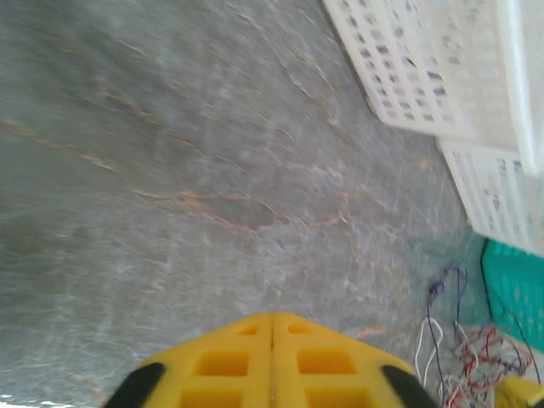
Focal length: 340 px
Question: does the white basket at <448, 68> fall within 9.8 in of gripper tips
Return a boolean.
Answer: true

